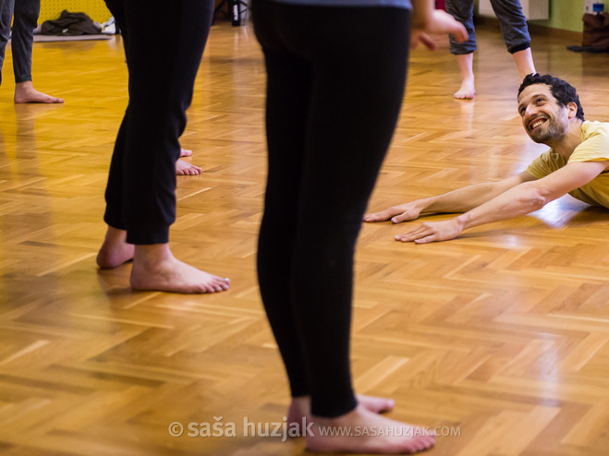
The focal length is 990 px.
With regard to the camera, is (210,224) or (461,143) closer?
(210,224)

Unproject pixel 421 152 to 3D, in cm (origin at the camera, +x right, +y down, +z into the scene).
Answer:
(42, -27, 357)

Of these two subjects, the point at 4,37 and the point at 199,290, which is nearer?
the point at 199,290

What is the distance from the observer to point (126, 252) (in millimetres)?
2304

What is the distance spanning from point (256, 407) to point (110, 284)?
752mm

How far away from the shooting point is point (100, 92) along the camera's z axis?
543 centimetres

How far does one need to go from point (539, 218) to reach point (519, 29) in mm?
2315

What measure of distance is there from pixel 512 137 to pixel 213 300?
82.7 inches

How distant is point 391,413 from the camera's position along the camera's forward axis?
4.85ft

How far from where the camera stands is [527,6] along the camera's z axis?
8.88m

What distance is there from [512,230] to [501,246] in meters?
0.18

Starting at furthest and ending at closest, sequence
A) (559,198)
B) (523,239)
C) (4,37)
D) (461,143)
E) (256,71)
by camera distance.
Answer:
1. (256,71)
2. (4,37)
3. (461,143)
4. (559,198)
5. (523,239)

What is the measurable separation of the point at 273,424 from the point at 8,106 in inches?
154

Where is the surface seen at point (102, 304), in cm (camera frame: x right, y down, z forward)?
(-41, 16, 204)

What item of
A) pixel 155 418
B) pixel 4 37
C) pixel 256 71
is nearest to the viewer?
pixel 155 418

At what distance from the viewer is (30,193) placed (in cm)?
307

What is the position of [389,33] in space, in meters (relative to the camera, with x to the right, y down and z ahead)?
(0.10, -0.22, 1.11)

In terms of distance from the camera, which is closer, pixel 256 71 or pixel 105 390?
pixel 105 390

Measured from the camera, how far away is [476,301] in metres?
2.00

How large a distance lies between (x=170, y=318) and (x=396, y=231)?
0.83 meters

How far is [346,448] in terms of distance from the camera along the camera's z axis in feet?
4.28

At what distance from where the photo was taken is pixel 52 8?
34.0 feet

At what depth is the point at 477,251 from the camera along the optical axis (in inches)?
93.5
